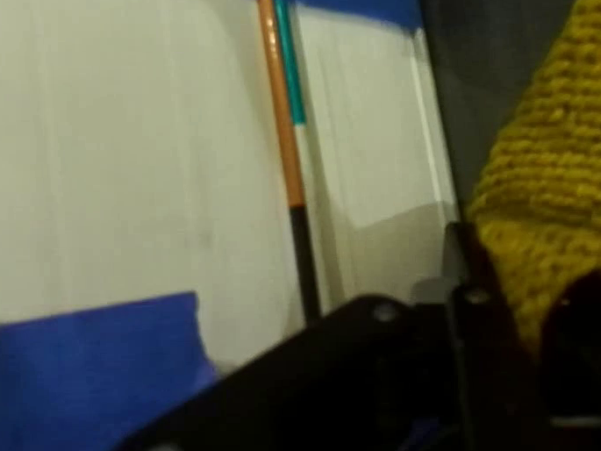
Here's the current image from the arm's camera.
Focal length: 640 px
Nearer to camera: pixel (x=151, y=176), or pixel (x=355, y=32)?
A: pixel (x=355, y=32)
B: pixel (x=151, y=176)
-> B: pixel (x=151, y=176)
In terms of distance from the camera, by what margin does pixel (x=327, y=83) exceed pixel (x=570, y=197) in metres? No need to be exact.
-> 0.03 m
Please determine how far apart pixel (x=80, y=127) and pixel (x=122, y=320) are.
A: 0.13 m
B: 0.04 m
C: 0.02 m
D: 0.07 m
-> B: 0.04 m
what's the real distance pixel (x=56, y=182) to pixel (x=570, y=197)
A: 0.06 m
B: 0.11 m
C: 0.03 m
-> B: 0.11 m
